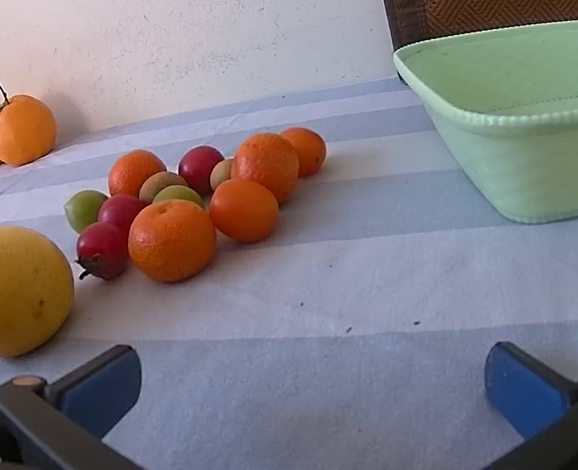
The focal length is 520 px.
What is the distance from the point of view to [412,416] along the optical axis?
0.139m

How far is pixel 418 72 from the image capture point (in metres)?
0.295

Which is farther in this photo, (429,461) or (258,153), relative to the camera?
(258,153)

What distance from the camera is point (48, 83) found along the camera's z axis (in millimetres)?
563

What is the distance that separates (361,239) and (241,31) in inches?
13.81

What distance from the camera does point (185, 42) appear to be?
0.512m

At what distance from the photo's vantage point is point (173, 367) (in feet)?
0.599

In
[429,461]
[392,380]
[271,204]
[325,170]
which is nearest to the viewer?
[429,461]

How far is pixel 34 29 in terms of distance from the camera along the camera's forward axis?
0.527 meters

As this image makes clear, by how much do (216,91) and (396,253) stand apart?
15.11 inches

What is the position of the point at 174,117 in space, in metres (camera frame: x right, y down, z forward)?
(-0.120, -0.123, 0.529)

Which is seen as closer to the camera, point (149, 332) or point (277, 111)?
point (149, 332)

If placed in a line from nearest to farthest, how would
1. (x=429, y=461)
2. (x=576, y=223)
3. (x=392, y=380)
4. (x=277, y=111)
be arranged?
1. (x=429, y=461)
2. (x=392, y=380)
3. (x=576, y=223)
4. (x=277, y=111)

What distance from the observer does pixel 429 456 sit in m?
0.126

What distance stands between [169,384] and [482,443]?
4.18 inches

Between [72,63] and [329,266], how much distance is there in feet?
1.556

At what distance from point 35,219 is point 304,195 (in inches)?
8.32

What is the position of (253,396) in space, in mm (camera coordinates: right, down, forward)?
(-12, 52, 162)

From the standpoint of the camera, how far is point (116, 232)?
0.821 ft

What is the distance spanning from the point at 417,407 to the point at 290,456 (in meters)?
0.039

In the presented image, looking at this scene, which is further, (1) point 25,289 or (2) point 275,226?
(2) point 275,226

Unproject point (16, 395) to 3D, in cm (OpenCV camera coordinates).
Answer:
(-5.0, 2.9, 8.2)

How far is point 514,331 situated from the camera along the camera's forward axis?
156mm
